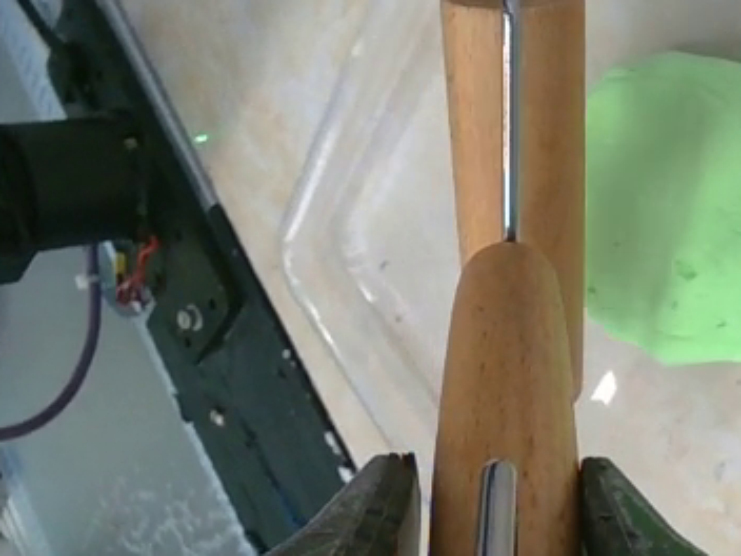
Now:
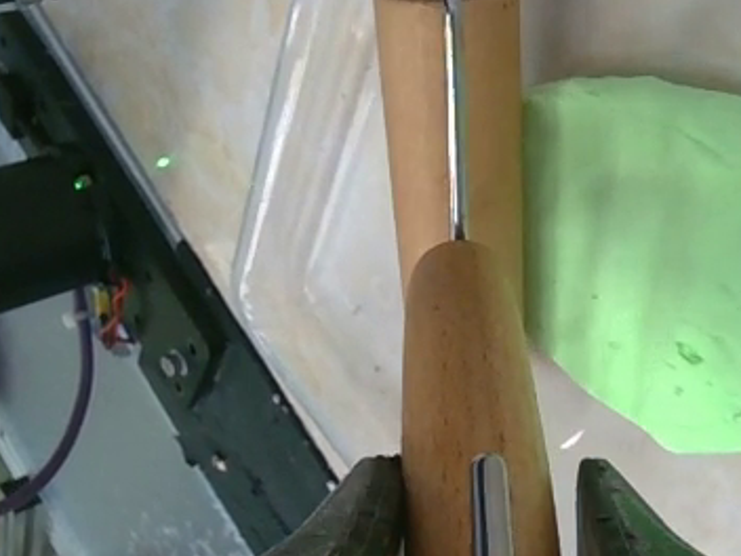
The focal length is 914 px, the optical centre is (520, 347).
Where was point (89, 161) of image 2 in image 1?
[137, 126]
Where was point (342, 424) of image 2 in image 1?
[349, 374]
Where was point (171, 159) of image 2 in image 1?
[216, 131]
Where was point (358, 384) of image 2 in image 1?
[375, 334]
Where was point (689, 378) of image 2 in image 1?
[684, 292]
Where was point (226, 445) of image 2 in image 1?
[226, 400]
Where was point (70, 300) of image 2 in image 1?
[86, 262]
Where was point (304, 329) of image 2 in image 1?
[326, 285]
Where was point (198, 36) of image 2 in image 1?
[270, 18]
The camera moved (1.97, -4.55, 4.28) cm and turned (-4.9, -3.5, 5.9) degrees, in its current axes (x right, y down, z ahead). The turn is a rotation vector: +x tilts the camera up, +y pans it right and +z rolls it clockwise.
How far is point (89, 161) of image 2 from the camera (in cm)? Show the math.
In image 1: (137, 126)
Lens distortion: small
Corrected for the turn = (137, 126) rotated by (4.9, 3.5, -5.9) degrees = (169, 86)
Disparity in x = 169 - 89 = 80 px
Pixels from centre = 169 - 520 = -351 px
Depth = (focal length * move right - pixels from centre * move ahead) / disparity = (914 * 1.97 - (-351) * 4.28) / 80 = (1800.58 - (-1502.28)) / 80 = 3302.86 / 80 = 41.3 cm
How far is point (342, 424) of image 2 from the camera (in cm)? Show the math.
In image 1: (349, 374)
Lens distortion: small
Corrected for the turn = (349, 374) rotated by (4.9, 3.5, -5.9) degrees = (406, 310)
Disparity in y = 310 - 424 = -114 px
Pixels from centre = 310 - 347 = -37 px
Depth = (focal length * move down - pixels from centre * move ahead) / disparity = (914 * (-4.55) - (-37) * 4.28) / (-114) = (-4158.7 - (-158.36)) / (-114) = -4000.34 / (-114) = 35.1 cm
